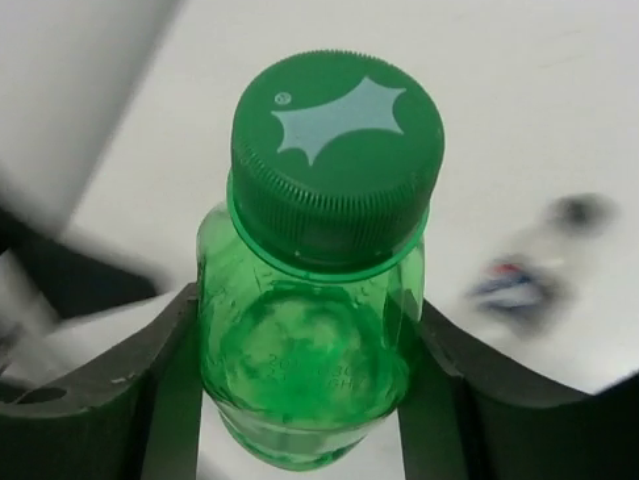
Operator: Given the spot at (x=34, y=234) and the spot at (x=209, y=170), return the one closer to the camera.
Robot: the spot at (x=34, y=234)
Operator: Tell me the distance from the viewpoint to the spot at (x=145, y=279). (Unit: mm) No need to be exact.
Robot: 306 mm
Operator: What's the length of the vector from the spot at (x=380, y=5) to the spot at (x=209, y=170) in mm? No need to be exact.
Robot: 278 mm
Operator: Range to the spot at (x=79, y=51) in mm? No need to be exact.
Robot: 801 mm
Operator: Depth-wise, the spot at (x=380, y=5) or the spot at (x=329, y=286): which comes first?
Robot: the spot at (x=329, y=286)
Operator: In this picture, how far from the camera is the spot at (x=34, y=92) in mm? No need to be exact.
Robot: 760 mm
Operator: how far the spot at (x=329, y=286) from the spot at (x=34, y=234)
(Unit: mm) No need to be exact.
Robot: 252 mm
